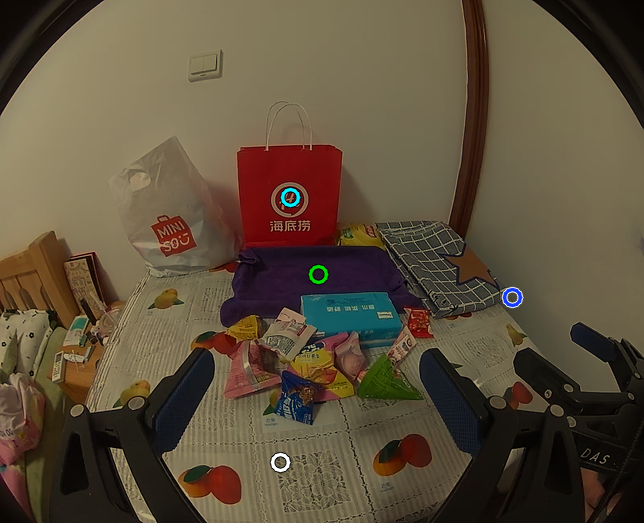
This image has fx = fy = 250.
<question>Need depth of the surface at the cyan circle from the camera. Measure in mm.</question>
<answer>534mm</answer>
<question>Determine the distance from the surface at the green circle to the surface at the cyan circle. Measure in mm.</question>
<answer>187mm</answer>
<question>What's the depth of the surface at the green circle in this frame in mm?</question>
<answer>569mm</answer>
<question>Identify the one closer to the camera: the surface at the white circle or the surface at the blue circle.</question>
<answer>the surface at the white circle</answer>
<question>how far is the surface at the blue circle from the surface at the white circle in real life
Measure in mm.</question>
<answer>732mm</answer>
